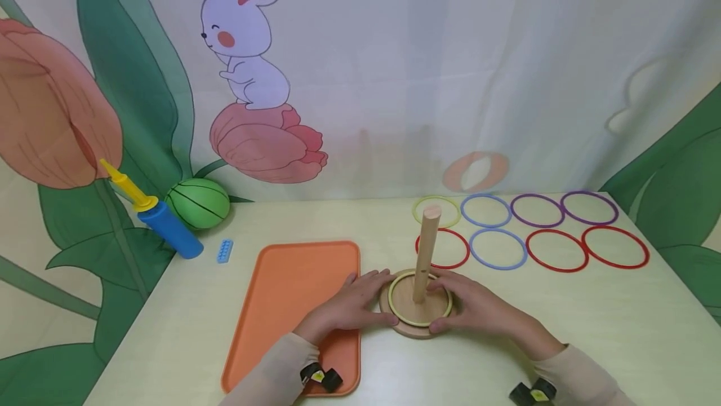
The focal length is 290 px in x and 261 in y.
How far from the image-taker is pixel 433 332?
1.532 feet

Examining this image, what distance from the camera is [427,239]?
0.360 meters

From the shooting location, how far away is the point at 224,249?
0.645 m

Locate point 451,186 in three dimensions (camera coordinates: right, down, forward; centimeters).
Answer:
(21.4, -4.5, 68.3)

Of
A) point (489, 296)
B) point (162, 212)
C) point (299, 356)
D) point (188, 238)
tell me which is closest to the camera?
point (299, 356)

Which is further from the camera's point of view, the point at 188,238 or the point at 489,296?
the point at 188,238

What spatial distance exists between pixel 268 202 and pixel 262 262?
20.4cm

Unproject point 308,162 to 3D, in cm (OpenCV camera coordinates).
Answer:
(-11.1, -9.9, 62.9)

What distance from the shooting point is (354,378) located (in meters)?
0.441

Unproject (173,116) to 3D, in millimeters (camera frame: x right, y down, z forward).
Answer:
(-352, -183, 548)

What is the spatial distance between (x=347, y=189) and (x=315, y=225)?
0.408 feet

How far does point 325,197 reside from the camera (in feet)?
2.415

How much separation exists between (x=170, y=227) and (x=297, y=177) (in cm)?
28.2

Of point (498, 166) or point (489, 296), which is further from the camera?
point (498, 166)

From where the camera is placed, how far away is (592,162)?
0.632 metres

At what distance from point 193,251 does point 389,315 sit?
461 mm

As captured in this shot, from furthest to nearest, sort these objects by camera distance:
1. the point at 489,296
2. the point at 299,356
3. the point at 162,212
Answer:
the point at 162,212
the point at 489,296
the point at 299,356

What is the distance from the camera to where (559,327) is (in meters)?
0.474

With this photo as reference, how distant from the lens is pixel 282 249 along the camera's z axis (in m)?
0.644

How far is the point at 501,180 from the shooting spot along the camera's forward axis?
670 mm

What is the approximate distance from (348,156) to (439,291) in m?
0.341

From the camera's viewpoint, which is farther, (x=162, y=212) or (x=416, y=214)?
(x=416, y=214)

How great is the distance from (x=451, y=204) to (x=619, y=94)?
0.365 metres
